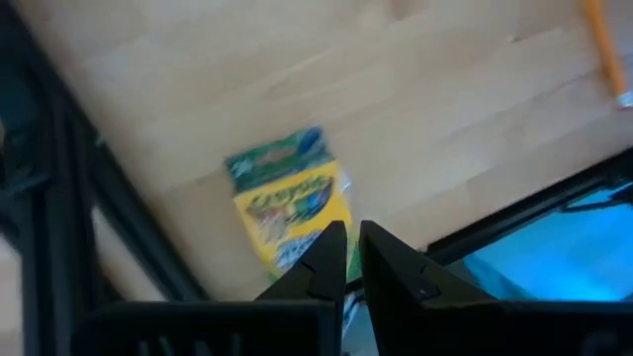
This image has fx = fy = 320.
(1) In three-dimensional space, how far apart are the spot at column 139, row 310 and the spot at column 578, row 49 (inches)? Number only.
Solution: 13.7
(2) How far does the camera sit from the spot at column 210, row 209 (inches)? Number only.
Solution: 9.3
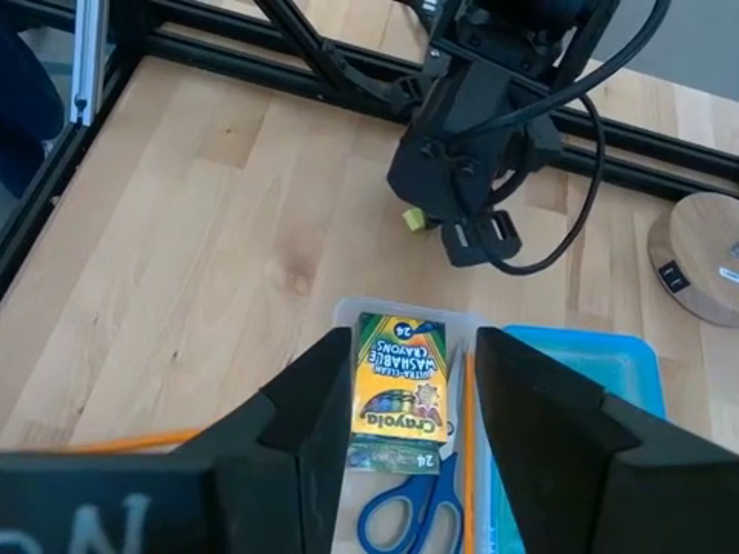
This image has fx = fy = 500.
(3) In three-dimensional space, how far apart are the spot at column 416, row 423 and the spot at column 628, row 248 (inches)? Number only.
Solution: 12.5
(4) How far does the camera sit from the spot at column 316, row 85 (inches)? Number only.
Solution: 20.5
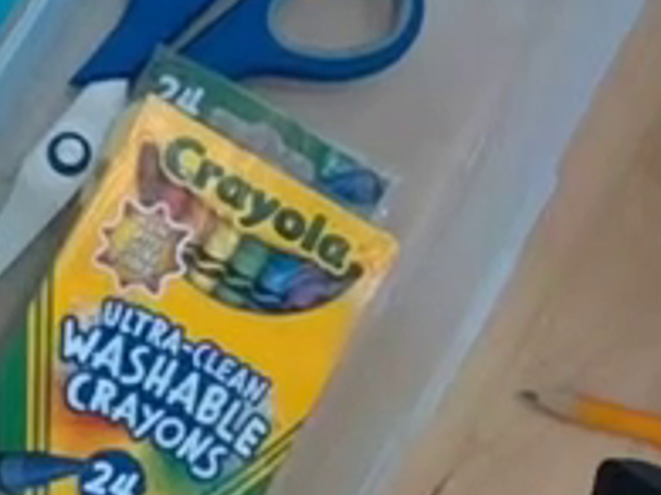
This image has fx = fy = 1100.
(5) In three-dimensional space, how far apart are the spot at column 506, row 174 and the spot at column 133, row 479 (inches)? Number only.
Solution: 5.6
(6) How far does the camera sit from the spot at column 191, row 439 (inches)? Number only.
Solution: 10.0
